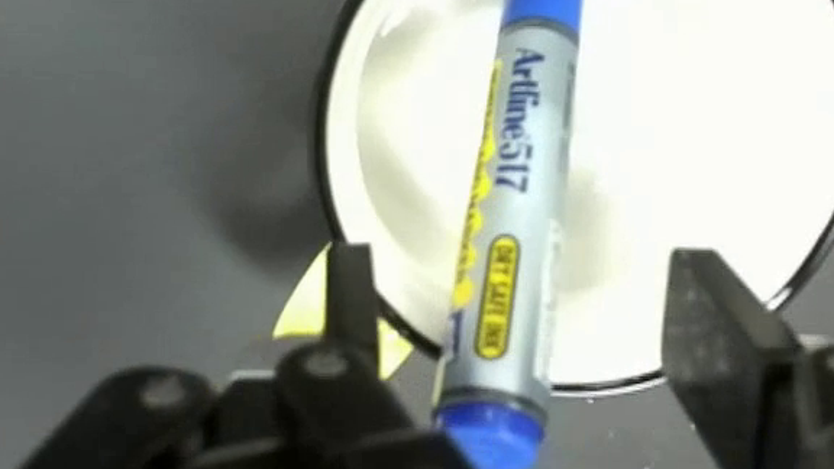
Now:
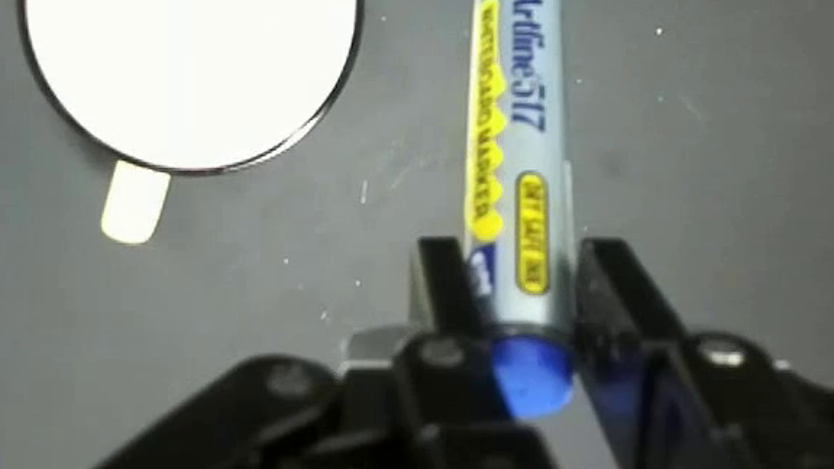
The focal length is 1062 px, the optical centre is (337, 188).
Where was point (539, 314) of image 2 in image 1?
moved
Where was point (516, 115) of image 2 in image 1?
moved
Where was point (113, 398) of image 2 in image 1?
out of view
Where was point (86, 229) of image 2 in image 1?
hidden
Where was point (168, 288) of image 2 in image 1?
hidden
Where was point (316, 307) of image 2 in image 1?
out of view
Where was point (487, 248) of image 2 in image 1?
moved
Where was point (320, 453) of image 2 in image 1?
on the gripper
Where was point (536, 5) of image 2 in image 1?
moved
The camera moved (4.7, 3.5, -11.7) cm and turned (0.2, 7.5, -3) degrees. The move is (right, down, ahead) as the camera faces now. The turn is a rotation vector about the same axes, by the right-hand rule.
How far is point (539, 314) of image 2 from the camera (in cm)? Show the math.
In image 1: it moved, so can't triangulate
Depth by eye: about 16.9 cm
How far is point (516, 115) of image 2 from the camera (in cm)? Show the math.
In image 1: it moved, so can't triangulate
Depth by eye: about 19.5 cm
